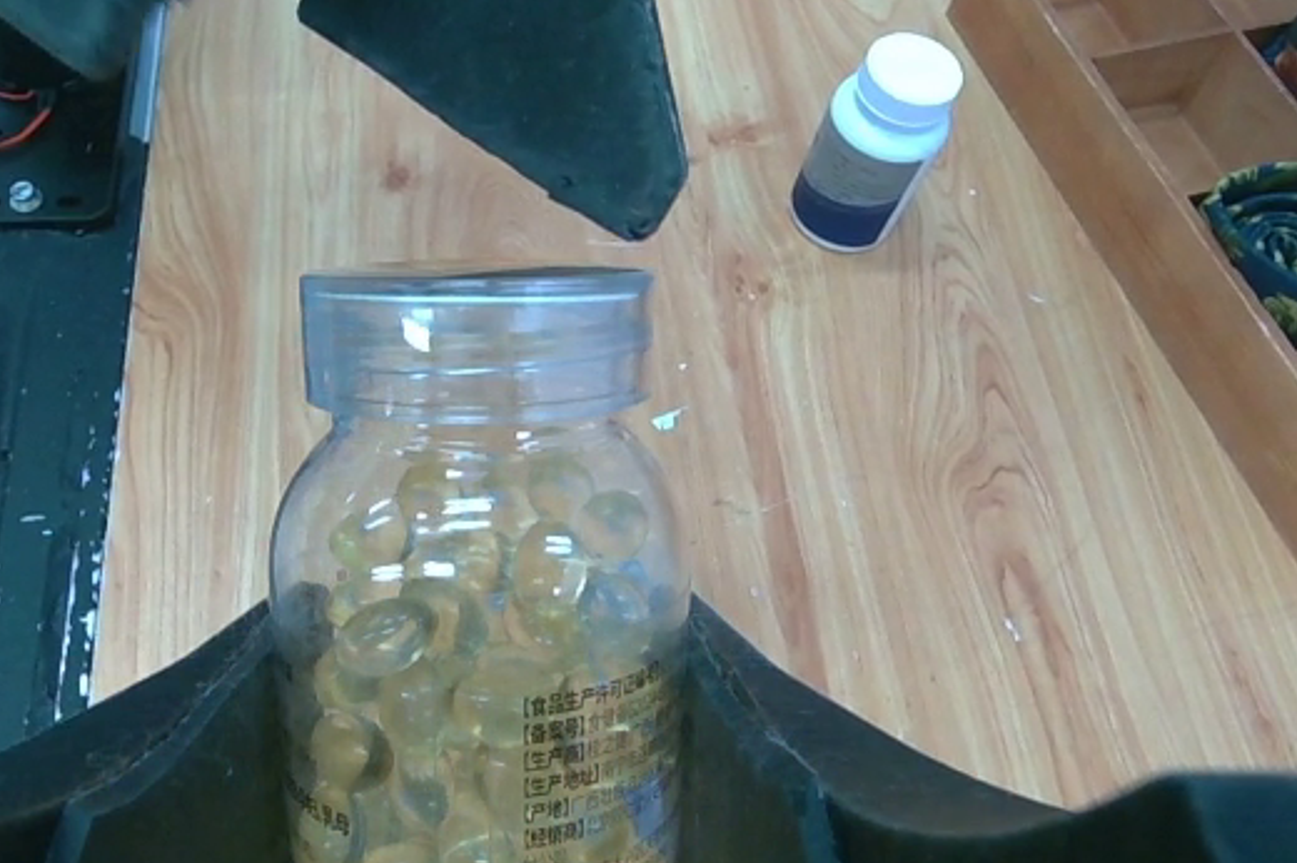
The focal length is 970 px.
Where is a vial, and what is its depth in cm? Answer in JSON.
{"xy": [884, 128], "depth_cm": 39.0}
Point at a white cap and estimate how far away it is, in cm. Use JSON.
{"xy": [914, 78], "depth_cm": 38.0}
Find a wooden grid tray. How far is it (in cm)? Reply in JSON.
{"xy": [1163, 31], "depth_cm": 49.4}
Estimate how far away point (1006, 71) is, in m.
0.489
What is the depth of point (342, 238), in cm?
43.7
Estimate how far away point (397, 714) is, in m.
0.096
